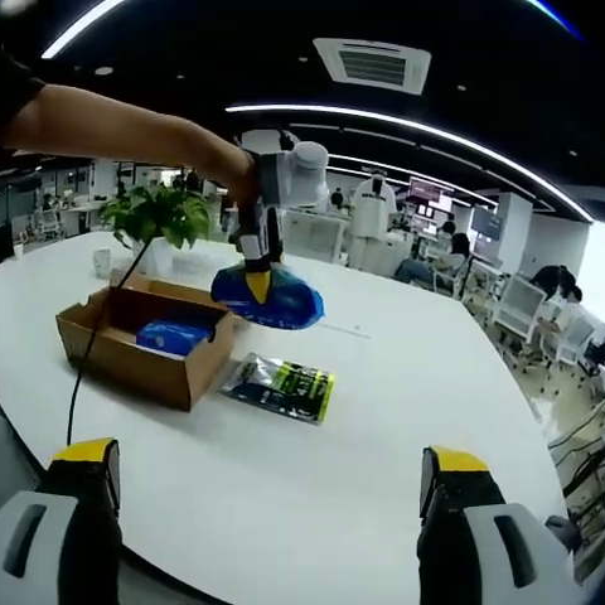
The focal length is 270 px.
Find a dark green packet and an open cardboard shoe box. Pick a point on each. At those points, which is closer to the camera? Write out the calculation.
Dark green packet: pixel (280, 386), depth ~ 41.2 cm
Open cardboard shoe box: pixel (138, 366), depth ~ 33.6 cm
Comparison: 33.6 < 41.2
Closer to the camera: open cardboard shoe box
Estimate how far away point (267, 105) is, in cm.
325.6
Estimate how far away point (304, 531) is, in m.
0.21
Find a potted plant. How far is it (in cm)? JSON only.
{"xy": [154, 217], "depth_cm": 68.5}
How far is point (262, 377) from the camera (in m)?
0.43
